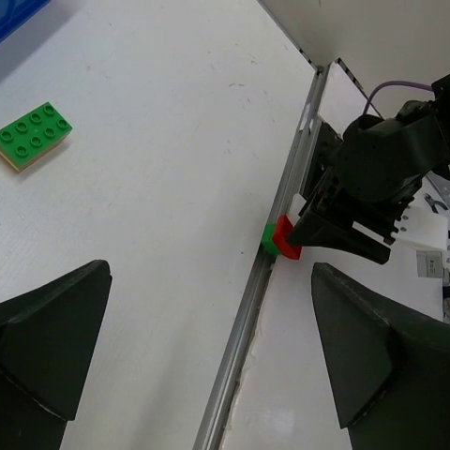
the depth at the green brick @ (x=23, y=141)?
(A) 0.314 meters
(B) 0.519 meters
A
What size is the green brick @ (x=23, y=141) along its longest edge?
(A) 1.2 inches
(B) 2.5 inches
B
